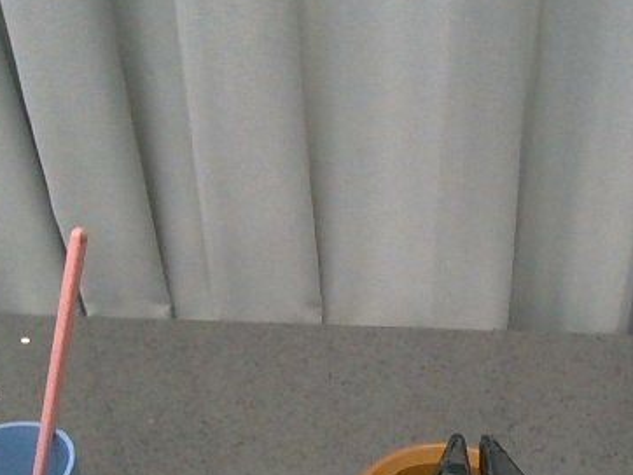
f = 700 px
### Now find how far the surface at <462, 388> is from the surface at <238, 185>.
They're about 244 mm apart.

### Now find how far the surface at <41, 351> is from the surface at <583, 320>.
They're about 485 mm apart.

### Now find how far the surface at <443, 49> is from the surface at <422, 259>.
They're about 176 mm apart.

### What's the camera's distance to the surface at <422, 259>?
It's about 597 mm away.

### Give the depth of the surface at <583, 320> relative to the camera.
619 mm.

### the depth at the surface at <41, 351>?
The surface at <41, 351> sits about 627 mm away.

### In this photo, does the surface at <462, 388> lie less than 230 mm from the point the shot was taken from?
nope

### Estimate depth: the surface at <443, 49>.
The surface at <443, 49> sits about 516 mm away.

